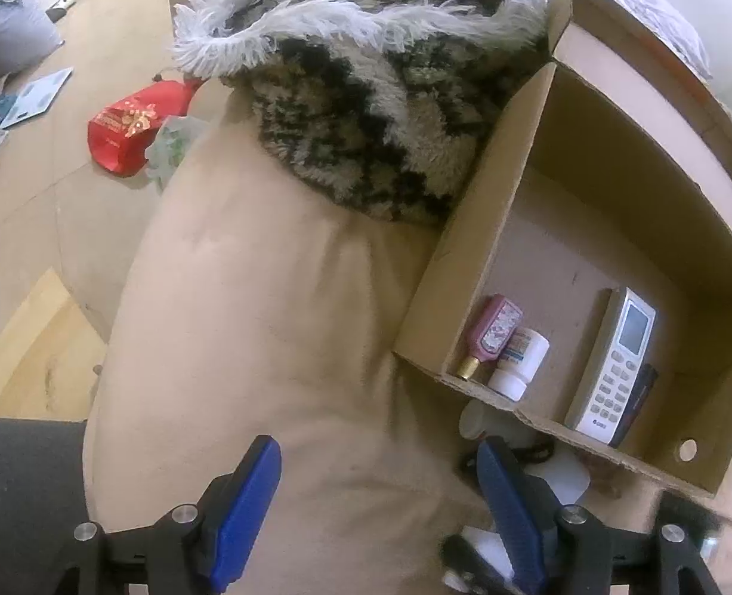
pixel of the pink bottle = (x=494, y=332)
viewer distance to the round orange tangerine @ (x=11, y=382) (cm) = not found
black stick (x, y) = (x=643, y=391)
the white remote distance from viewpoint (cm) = 23.1
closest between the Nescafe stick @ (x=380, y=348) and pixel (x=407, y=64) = not in frame
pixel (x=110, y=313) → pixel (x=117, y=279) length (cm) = 7.2
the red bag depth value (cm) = 67.0
